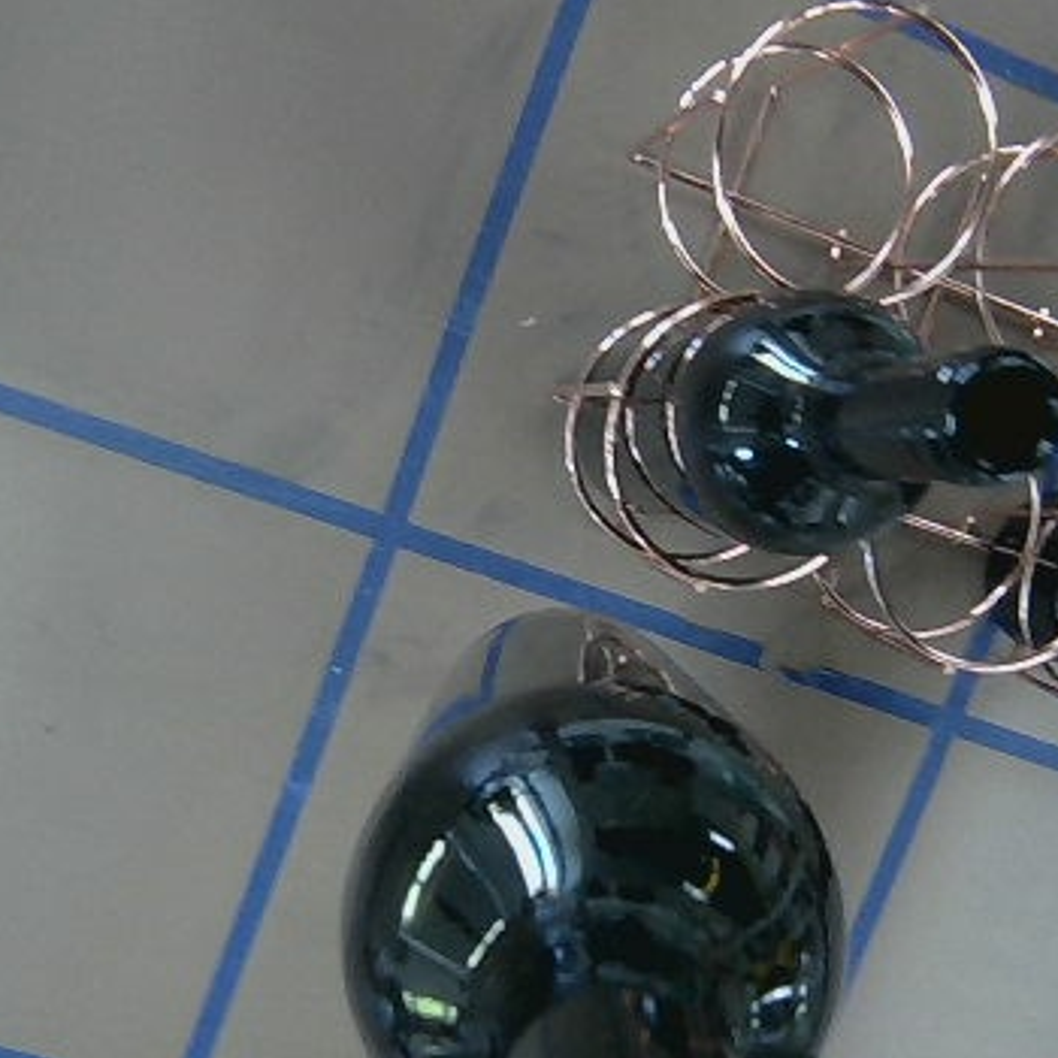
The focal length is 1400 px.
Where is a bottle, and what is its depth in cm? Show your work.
Position in the image: (817, 421)
Endpoints: (814, 294), (901, 513)
Span in the image = √((901 - 814)² + (513 - 294)²) = 236 px
True span ≈ 6.1 cm
Distance = focal length · true span / span in the image = 1400 · 6.1 / 236 = 36.2 cm
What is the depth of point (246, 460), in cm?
50.4
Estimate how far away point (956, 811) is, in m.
0.570
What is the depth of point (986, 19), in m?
0.516
